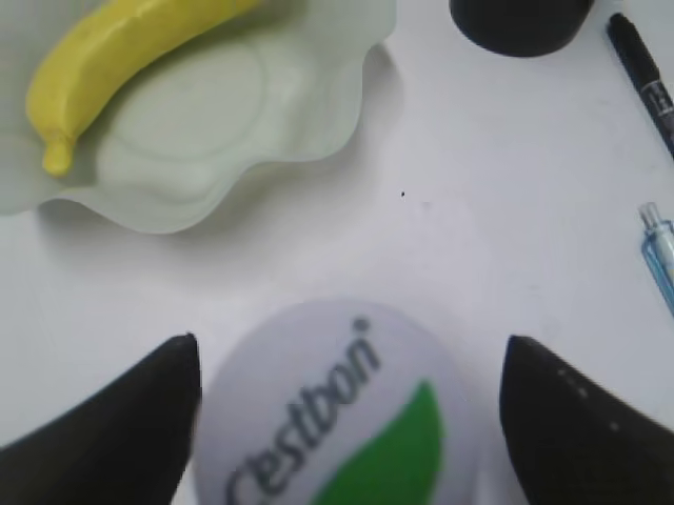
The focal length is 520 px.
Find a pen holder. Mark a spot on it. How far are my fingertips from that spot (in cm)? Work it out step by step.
Where the fingertips would meet: at (349, 385), depth ≈ 12.0 cm
Pen holder: at (509, 26), depth ≈ 27.4 cm
Forward = object depth - fingertip depth = 27.4 - 12.0 = 15.4 cm
Right of the fingertips ≈ 8.7 cm
Down from the fingertips ≈ -14.3 cm
Straight-line distance = sqrt(forward^2 + right^2 + down^2) = sqrt(15.4^2 + 8.7^2 + (-14.3)^2) = 22.7 cm
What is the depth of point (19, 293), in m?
0.23
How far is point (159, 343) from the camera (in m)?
0.22
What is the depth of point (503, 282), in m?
0.23
